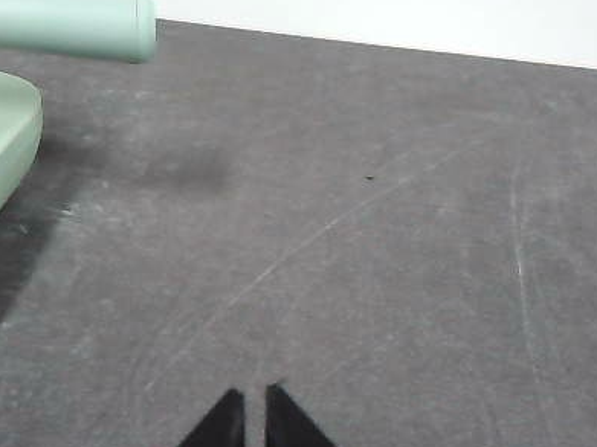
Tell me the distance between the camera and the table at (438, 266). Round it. 38 centimeters.
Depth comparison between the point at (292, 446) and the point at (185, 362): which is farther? The point at (185, 362).
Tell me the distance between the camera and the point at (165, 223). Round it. 38 centimeters.
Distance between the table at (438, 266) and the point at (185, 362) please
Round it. 16 centimeters.
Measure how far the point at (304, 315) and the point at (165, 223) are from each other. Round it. 10 centimeters.
